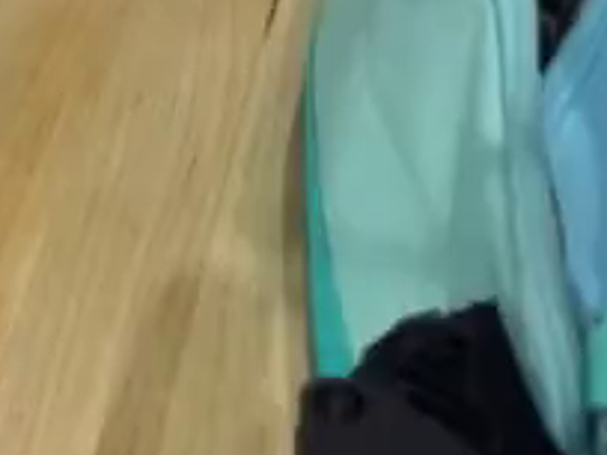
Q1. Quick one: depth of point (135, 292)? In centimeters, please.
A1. ~28.9 cm

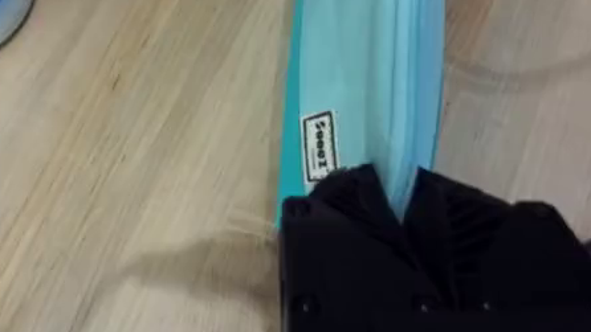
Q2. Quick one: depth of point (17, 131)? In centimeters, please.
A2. ~28.3 cm

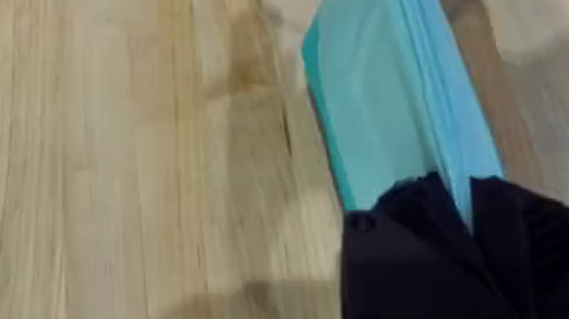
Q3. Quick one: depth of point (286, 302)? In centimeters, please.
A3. ~28.8 cm

